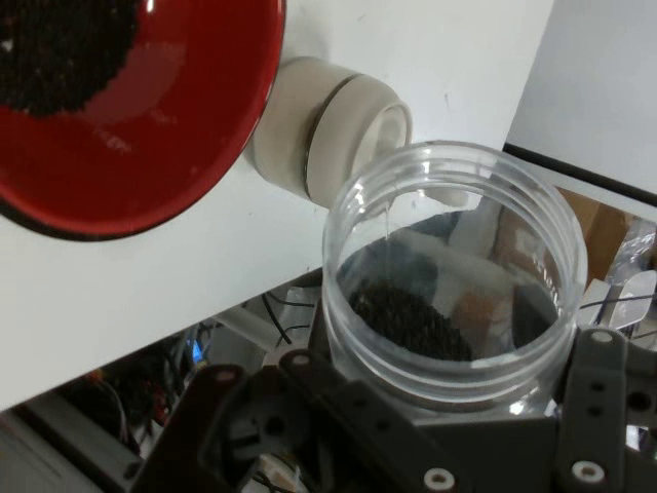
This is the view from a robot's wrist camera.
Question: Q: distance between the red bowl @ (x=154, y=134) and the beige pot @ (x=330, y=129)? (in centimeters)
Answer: 9.9cm

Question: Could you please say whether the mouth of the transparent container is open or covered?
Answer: The mouth of the transparent container is open.

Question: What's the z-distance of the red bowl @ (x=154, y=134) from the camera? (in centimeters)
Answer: 27.8cm

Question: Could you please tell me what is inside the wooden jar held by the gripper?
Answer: The jar is actually clear and see-through rather than wooden, and it holds some dark, grainy material.

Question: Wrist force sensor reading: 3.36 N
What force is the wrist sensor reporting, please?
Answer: 3.36 N

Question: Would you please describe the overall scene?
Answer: A dark gripper holds a clear container with some dark grains in it beside a white tabletop. On the table are a red dish with more dark grains and a cream-coloured cylindrical object. Cables and assorted clutter can be seen beyond the table's edge.

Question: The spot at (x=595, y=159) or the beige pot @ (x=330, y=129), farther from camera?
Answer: the spot at (x=595, y=159)

